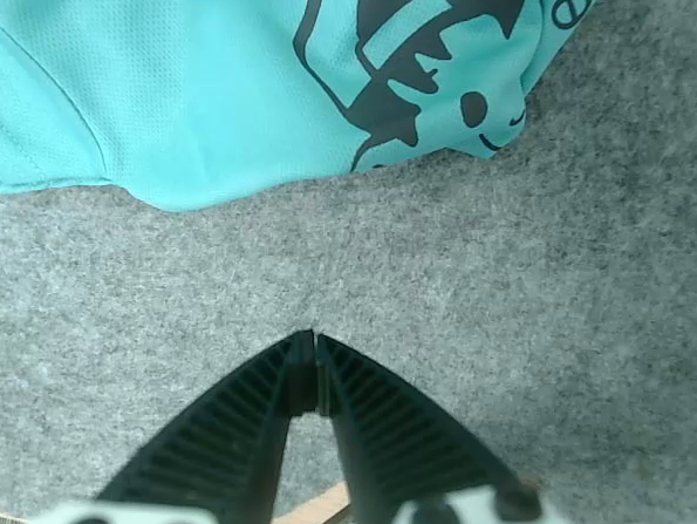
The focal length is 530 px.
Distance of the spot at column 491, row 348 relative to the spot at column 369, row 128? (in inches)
~4.5 in

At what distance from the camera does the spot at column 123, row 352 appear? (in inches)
~8.7 in

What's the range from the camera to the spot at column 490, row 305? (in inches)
~8.4 in

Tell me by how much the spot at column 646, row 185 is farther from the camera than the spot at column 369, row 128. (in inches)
~1.9 in

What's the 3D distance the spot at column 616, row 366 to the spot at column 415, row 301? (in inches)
~3.5 in

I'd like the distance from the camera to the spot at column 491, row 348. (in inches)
~8.6 in

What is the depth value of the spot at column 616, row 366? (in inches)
~8.8 in

